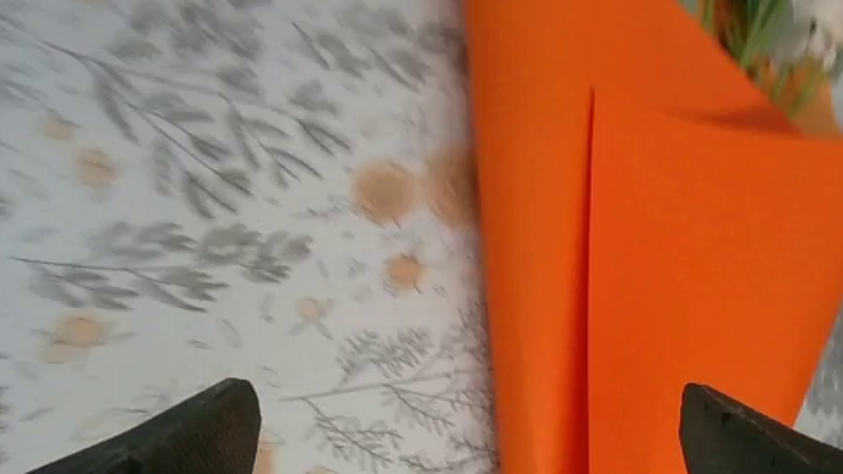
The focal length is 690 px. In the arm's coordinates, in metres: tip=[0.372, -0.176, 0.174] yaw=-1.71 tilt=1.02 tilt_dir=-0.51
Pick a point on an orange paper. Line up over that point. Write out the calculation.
Orange paper: at (695, 291)
Spot straight below the gripper: (270, 368)
Error right in the image ≈ 0.209 m
Error up in the image ≈ 0.038 m
Image right, in the arm's axes = (cos(yaw), sin(yaw)) = (cos(-1.71), sin(-1.71)) = (-0.139, -0.990)
Image up, in the arm's axes = (-sin(yaw), cos(yaw)) = (0.990, -0.139)
Move = error right × image right + error up × image up = 0.209 × (-0.139, -0.990) + 0.038 × (0.990, -0.139) = (0.009, -0.212) m
Target = tip + move = (0.372, -0.176) + (0.009, -0.212) = (0.381, -0.388) m
Length of the move = √(0.009² + (-0.212)²) = 0.212 m
Lined up to begin with (within 0.02 m)? 0.212 ≥ 0.02, so no
